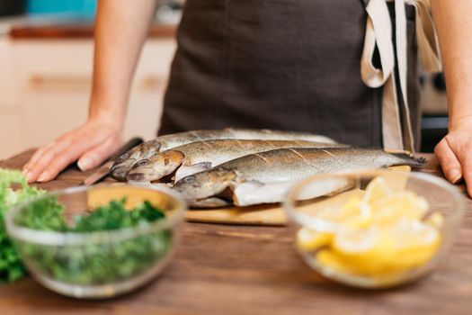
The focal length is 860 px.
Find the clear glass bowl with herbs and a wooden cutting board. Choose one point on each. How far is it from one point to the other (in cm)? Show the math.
Clear glass bowl with herbs: pixel (97, 237), depth: about 69.5 cm
Wooden cutting board: pixel (247, 212), depth: about 91.2 cm
Gap in the image plane: about 12.4 cm
Depth gap = 91.2 - 69.5 = 21.7 cm
Total distance = sqrt(gap in the image plane^2 + depth gap^2) = sqrt(12.4^2 + 21.7^2) = 25.0 cm
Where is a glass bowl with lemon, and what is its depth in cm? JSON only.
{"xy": [374, 224], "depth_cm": 73.8}
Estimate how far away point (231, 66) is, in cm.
129.3
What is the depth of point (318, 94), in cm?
126.9
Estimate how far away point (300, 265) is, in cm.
78.7
